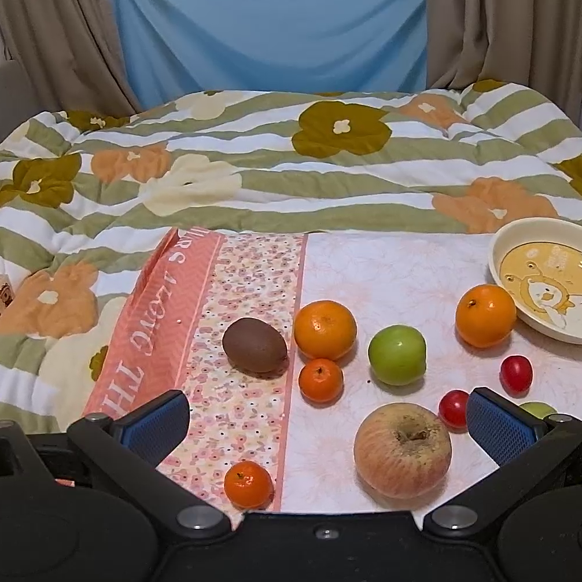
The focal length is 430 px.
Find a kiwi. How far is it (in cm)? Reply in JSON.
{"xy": [254, 345], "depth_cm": 39.0}
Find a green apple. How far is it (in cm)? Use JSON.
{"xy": [397, 354], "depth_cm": 36.0}
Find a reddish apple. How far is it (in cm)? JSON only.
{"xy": [403, 449], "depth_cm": 27.8}
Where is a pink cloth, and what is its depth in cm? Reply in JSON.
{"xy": [393, 276], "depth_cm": 48.6}
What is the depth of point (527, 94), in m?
1.116
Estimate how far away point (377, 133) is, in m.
1.017
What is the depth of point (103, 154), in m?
1.027
